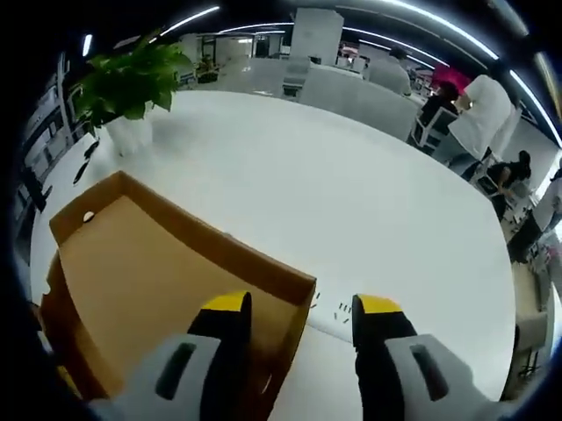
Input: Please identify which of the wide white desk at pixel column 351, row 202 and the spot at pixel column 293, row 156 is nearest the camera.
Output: the wide white desk at pixel column 351, row 202
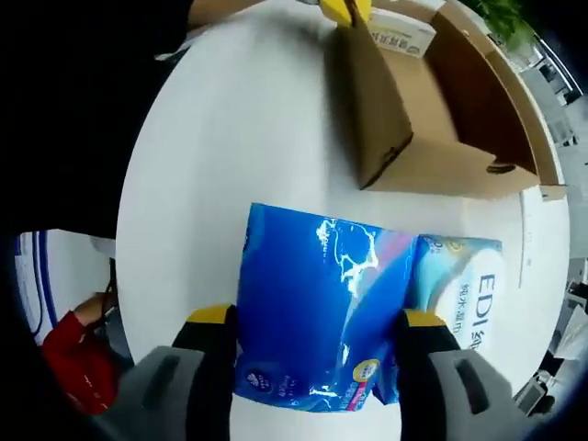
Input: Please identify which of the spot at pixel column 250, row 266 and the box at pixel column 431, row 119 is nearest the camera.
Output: the spot at pixel column 250, row 266
